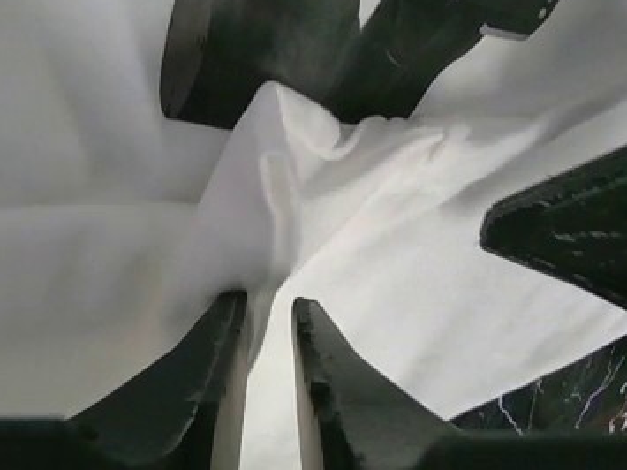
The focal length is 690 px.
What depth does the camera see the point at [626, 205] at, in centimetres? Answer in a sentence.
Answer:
The z-distance from the camera to the point at [626, 205] is 17.0 cm.
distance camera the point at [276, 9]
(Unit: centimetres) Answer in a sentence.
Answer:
The point at [276, 9] has a depth from the camera of 14.4 cm.
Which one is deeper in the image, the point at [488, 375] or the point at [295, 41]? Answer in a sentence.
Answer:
Of the pair the point at [295, 41] and the point at [488, 375], the one farther out is the point at [488, 375].
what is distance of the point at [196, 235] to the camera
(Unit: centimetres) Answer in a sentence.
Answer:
From where the picture was taken, the point at [196, 235] is about 15.0 cm away.
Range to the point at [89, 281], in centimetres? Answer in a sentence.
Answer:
The point at [89, 281] has a depth from the camera of 14.7 cm.
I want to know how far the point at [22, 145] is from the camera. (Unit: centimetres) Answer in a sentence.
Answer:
Seen from the camera, the point at [22, 145] lies at a depth of 13.0 cm.
